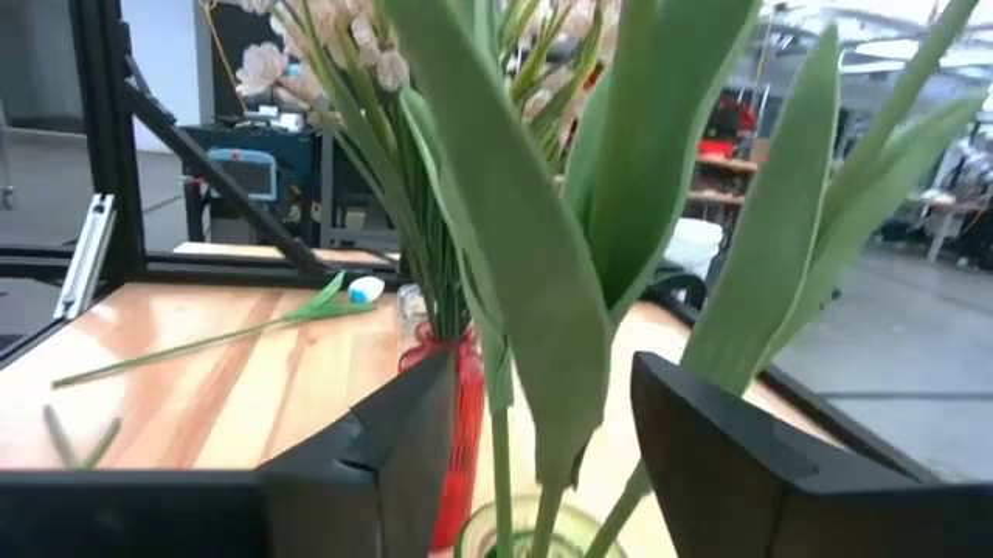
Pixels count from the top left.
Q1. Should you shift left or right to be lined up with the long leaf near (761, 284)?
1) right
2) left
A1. 1

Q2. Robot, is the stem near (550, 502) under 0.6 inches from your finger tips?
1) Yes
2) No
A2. 2

